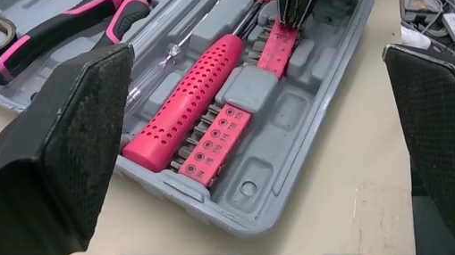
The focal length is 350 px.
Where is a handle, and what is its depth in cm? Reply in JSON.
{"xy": [101, 4], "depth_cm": 24.1}
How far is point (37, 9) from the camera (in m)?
0.265
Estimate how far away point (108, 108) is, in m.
0.080
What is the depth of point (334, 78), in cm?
22.0
